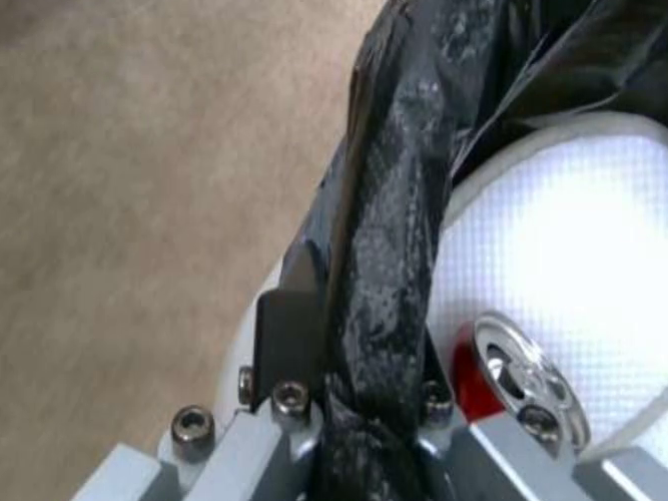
### depth of the spot at pixel column 3, row 125
About 18.3 inches from the camera.

### Camera distance of the spot at pixel column 269, row 190?
Roughly 22.8 inches.

### Checking: how far is the spot at pixel column 154, row 4 from my camera right now?
24.4 inches.

### Give me the depth of the spot at pixel column 281, row 93.
Somewhere near 25.7 inches.

### From this vantage point, how far off is the spot at pixel column 324, row 60?
Roughly 28.1 inches from the viewpoint.

### How far does the spot at pixel column 119, row 184 lie from the point of view of this shot?
19.6 inches from the camera.

